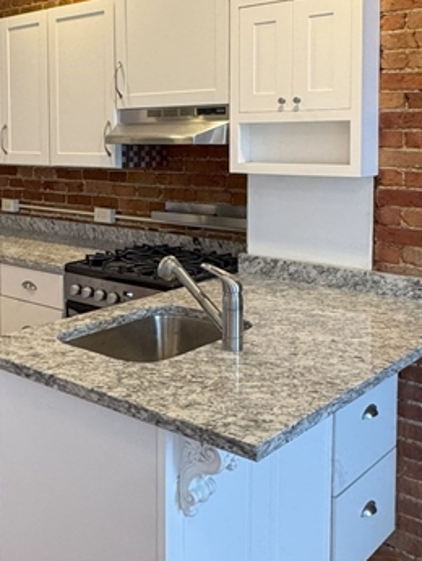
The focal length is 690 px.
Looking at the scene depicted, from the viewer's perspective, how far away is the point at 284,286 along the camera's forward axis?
2526 mm

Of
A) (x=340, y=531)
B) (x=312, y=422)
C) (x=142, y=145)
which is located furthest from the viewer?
(x=142, y=145)

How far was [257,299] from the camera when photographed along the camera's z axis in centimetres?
233

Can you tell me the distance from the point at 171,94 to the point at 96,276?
2.56 ft

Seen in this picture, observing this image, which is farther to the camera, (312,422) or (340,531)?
(340,531)

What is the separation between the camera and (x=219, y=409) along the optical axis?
4.66 ft

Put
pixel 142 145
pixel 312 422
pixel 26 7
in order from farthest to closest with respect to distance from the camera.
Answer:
pixel 26 7 > pixel 142 145 > pixel 312 422

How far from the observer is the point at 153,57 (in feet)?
8.89

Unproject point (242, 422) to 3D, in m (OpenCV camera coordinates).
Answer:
(0.06, 0.26, 1.36)

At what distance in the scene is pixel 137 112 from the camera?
2.93m

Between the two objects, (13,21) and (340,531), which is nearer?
(340,531)

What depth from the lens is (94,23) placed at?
9.66ft

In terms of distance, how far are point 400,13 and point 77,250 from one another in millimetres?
1775

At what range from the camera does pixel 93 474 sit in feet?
5.24

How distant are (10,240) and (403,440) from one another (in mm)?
2078

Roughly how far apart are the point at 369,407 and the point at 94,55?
186 cm

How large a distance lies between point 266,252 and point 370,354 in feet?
3.15

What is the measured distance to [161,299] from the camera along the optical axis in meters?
2.25

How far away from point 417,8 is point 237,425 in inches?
61.3

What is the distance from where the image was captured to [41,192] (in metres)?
3.81

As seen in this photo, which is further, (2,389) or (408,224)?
(408,224)

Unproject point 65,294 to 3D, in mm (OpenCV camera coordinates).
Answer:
(-610, 51, 2879)

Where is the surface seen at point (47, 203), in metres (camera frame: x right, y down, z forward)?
(-0.92, -0.44, 3.80)
